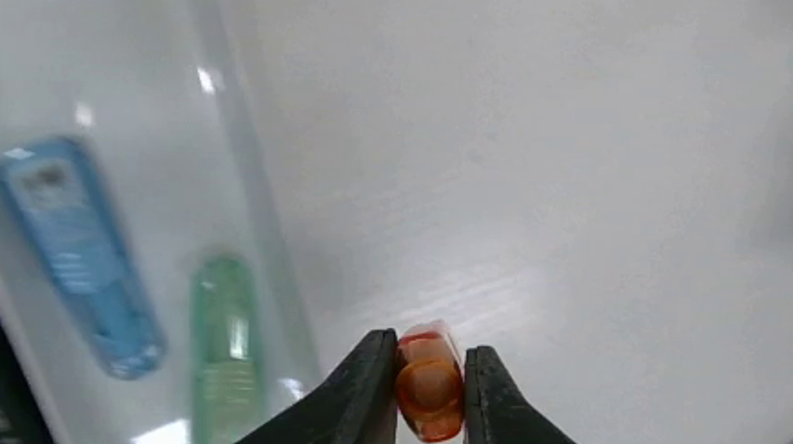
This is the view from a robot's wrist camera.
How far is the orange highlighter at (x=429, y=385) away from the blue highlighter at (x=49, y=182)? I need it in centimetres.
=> About 16.2 centimetres.
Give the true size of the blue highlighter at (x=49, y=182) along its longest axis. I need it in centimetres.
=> About 8.3 centimetres.
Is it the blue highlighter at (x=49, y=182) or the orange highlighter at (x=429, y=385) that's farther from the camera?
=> The blue highlighter.
